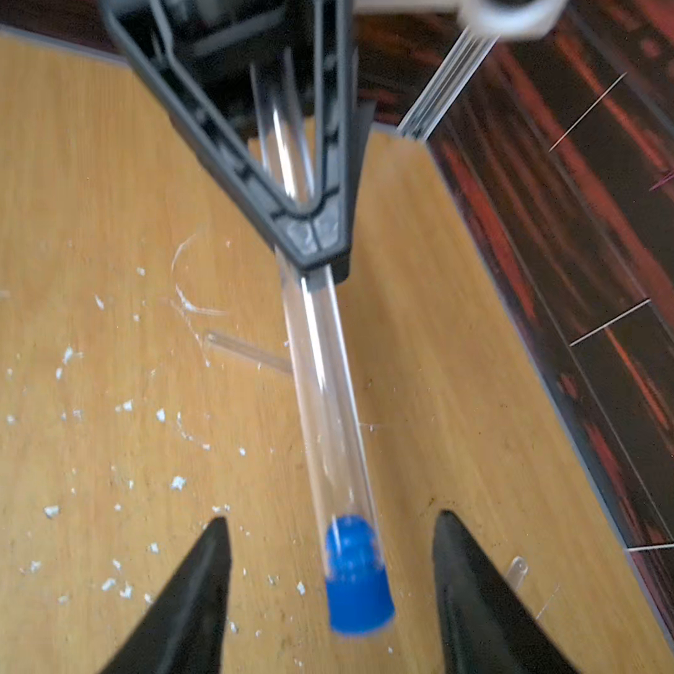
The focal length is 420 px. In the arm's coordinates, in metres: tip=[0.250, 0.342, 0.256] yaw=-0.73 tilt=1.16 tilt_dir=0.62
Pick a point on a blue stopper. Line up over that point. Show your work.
Blue stopper: pixel (358, 582)
Where the gripper would land: (312, 541)
Error right in the image ≈ 0.013 m
Error up in the image ≈ -0.007 m
Image right, in the arm's axes = (cos(yaw), sin(yaw)) = (cos(-0.73), sin(-0.73)) = (0.745, -0.667)
Image up, in the arm's axes = (-sin(yaw), cos(yaw)) = (0.667, 0.745)
Move = error right · image right + error up · image up = 0.013 · (0.745, -0.667) + (-0.007) · (0.667, 0.745) = (0.005, -0.014) m
Goal = tip + move = (0.250, 0.342) + (0.005, -0.014) = (0.255, 0.328) m
Length of the move = √(0.005² + (-0.014)²) = 0.015 m
Lined up before moving (within 0.02 m)? 0.015 < 0.02, so yes
